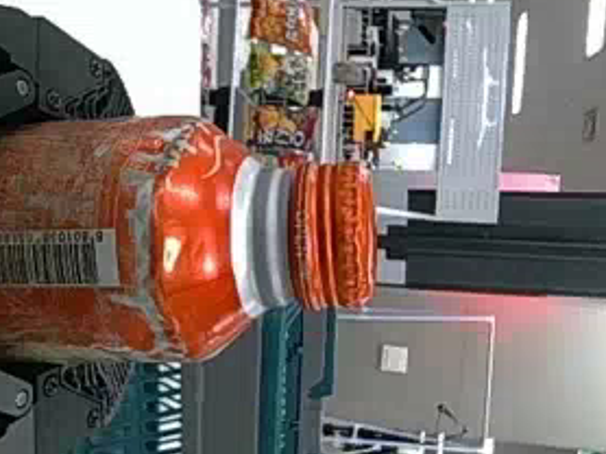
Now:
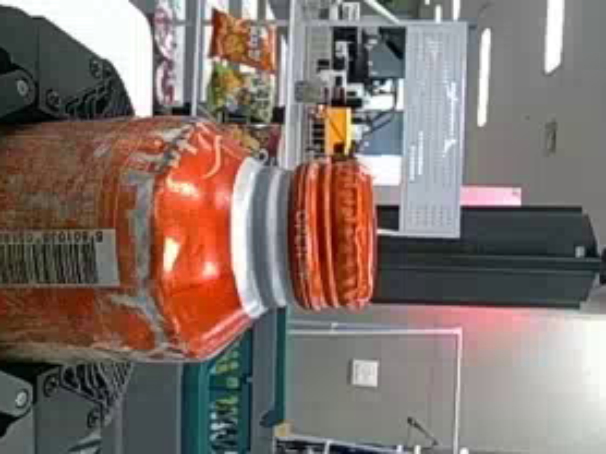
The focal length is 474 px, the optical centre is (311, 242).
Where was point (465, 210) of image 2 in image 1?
[504, 195]
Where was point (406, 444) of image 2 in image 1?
[434, 430]
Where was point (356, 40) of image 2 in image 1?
[387, 25]
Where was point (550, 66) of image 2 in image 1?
[592, 50]
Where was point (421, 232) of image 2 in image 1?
[459, 217]
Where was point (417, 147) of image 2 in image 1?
[454, 131]
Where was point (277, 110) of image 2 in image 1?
[313, 92]
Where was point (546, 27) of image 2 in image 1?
[587, 9]
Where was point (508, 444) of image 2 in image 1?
[540, 434]
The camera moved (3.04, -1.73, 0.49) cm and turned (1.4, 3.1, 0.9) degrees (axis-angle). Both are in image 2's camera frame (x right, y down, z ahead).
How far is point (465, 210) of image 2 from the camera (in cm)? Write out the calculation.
Match in image 1: (504, 195)
Lens distortion: small
Without the rotation = (504, 195) rotated by (-1.4, -3.1, -0.9) degrees = (474, 205)
Parallax in x = 474 - 465 = 9 px, too small to triangulate
Depth ≈ 162.1 cm
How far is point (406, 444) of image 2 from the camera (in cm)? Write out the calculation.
Match in image 1: (434, 430)
Lens distortion: small
Without the rotation = (434, 430) rotated by (-1.4, -3.1, -0.9) degrees = (411, 439)
Parallax in x = 411 - 406 = 5 px, too small to triangulate
Depth ≈ 228.1 cm
